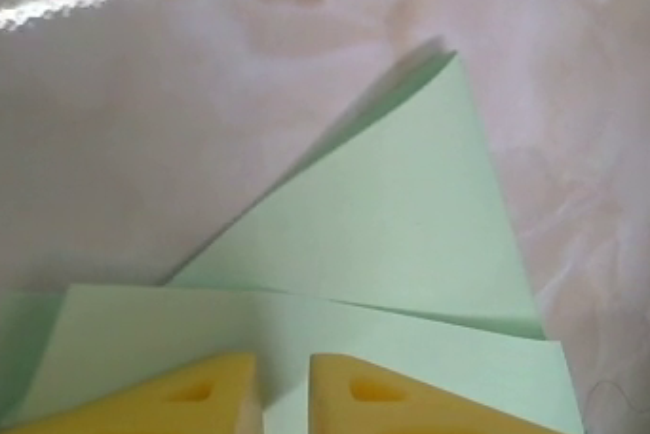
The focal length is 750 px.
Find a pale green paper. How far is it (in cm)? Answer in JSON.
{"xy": [390, 217], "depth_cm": 10.6}
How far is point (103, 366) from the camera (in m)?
0.080
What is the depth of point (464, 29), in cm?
11.1
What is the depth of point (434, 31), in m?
0.107
